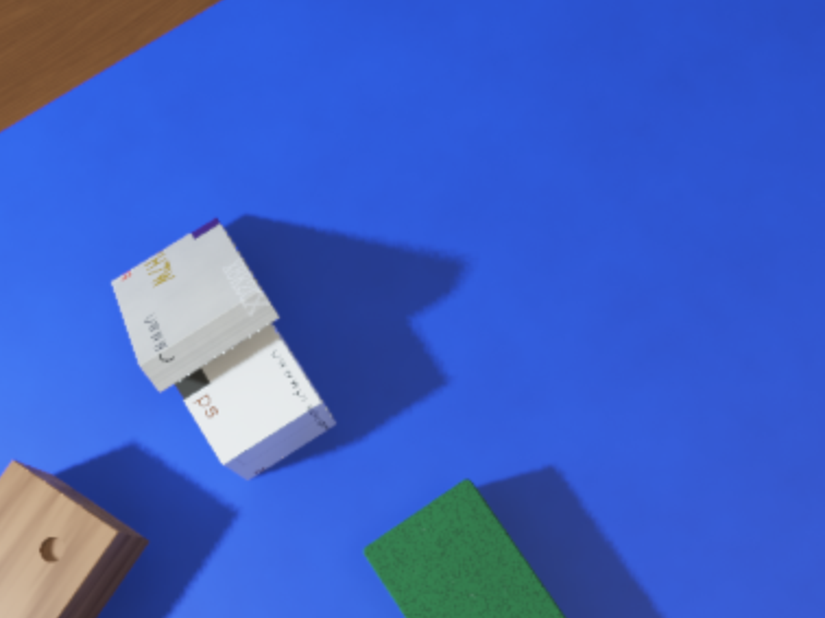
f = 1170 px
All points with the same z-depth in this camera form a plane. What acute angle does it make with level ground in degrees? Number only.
17
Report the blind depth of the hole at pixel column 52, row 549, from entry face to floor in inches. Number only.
0.2
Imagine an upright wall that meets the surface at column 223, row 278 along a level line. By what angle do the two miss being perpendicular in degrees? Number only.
43
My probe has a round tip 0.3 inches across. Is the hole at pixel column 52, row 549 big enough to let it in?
Yes.
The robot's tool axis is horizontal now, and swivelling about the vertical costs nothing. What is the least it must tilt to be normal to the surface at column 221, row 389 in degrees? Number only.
90
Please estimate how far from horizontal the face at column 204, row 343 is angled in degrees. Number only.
46
